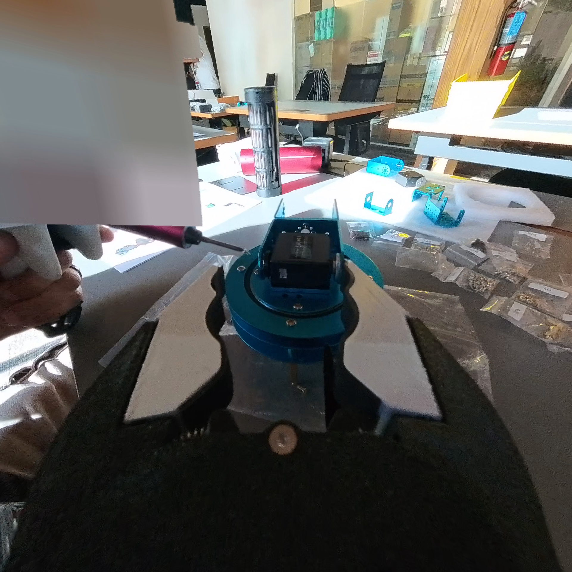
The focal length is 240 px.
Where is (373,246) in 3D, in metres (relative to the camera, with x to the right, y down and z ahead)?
(0.126, -0.056, 0.345)

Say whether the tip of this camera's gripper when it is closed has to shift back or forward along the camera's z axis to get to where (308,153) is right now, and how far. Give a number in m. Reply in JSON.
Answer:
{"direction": "forward", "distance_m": 0.424}

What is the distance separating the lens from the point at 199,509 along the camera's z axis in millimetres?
42

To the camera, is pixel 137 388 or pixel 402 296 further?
pixel 402 296

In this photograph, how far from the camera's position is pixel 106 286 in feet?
1.010

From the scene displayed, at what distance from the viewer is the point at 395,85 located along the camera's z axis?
3.522 m

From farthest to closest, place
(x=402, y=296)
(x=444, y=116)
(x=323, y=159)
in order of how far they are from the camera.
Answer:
(x=444, y=116) → (x=323, y=159) → (x=402, y=296)

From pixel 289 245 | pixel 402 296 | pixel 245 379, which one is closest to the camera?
pixel 289 245

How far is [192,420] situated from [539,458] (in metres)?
0.218

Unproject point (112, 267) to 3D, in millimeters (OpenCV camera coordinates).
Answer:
(-244, -25, 338)

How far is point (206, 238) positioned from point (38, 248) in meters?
0.110

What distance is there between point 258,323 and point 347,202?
1.276 feet

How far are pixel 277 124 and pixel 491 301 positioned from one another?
1.420ft

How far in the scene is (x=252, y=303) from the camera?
0.167m

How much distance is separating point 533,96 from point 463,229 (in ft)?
18.379

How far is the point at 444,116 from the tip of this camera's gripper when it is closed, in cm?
153.2

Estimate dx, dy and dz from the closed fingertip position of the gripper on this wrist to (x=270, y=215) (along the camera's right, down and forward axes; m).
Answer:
(-0.027, -0.114, 0.288)

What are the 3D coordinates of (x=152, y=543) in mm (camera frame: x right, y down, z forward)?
(-21, 41, 39)

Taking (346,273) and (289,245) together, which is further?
(289,245)

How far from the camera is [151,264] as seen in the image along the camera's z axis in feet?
1.119

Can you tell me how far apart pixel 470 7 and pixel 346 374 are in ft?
9.262

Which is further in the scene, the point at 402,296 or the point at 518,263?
the point at 518,263

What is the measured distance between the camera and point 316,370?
0.674 ft

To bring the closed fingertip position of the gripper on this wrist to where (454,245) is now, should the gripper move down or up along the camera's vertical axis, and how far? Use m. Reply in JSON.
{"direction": "up", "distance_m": 0.039}

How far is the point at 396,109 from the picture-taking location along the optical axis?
3.519 m

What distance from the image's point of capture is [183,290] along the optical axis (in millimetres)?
295

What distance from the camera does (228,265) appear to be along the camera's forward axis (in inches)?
12.87
